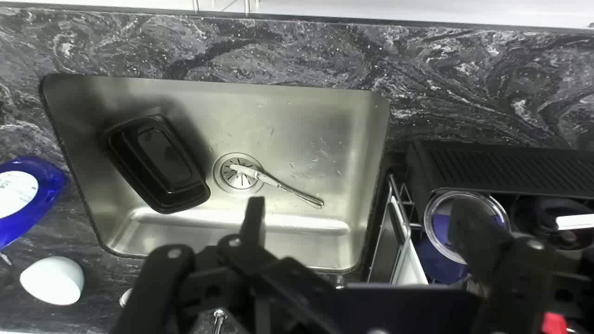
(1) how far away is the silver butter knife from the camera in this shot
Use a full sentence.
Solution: The picture puts the silver butter knife at a depth of 783mm.
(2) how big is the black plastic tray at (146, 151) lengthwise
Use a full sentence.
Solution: The estimated length of the black plastic tray at (146, 151) is 216mm.
